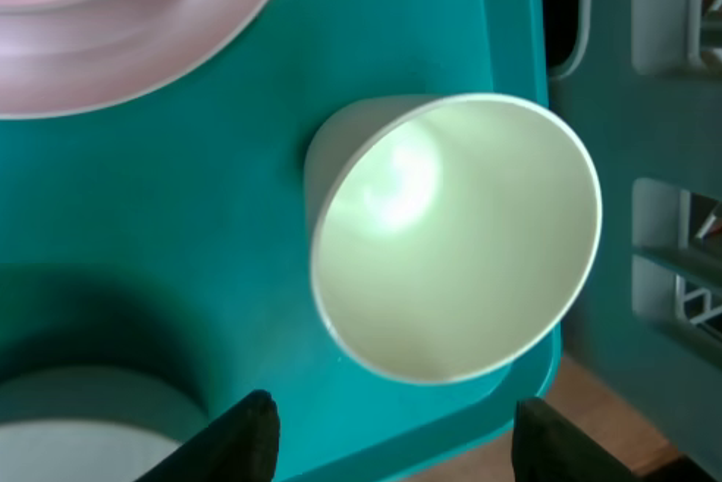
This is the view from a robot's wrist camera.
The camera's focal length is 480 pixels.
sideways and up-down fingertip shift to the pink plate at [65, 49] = left 0.097 m / up 0.063 m
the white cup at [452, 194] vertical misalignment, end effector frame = up 0.012 m
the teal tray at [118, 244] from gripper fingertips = 0.132 m
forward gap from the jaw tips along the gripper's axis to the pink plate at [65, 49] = 0.079 m
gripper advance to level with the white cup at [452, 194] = 0.097 m
